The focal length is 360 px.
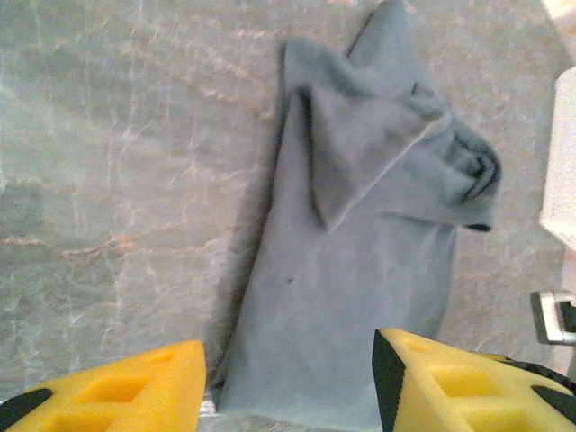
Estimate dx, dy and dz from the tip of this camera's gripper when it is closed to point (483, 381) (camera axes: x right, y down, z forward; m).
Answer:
(0.038, -0.003, -0.025)

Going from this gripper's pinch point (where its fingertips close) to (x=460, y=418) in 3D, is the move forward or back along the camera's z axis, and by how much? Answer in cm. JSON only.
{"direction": "back", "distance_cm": 3.9}

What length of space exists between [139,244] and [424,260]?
0.816ft

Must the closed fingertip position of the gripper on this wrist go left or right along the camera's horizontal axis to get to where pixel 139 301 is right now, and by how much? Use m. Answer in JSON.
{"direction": "left", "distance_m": 0.079}

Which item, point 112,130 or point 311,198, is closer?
point 112,130

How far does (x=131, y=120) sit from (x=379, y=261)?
0.199 metres

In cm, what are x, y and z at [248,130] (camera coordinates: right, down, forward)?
(-2.2, -5.5, 22.8)

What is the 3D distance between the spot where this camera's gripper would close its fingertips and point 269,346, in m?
0.129

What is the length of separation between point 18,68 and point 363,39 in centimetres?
24.1

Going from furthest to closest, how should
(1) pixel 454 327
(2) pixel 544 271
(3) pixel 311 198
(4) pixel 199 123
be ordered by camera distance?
(2) pixel 544 271, (1) pixel 454 327, (3) pixel 311 198, (4) pixel 199 123

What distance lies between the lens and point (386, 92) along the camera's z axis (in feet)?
0.886

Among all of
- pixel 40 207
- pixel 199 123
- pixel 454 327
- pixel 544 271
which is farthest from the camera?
pixel 544 271

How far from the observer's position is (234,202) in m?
0.223

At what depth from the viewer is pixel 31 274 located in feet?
0.523

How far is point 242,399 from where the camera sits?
0.672 feet

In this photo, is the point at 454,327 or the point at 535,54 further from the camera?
the point at 535,54

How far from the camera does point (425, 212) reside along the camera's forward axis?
0.286 m

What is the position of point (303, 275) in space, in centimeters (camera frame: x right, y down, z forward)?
(1.3, 3.8, 22.9)

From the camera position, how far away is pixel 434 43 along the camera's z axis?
365 millimetres

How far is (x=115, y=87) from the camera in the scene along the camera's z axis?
179 millimetres

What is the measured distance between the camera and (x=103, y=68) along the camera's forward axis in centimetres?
17.5

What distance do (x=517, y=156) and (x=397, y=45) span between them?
319mm

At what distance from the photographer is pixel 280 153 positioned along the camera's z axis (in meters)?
0.230

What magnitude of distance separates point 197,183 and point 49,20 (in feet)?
0.335

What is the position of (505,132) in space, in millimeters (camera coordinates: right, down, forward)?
(303, -115, 480)
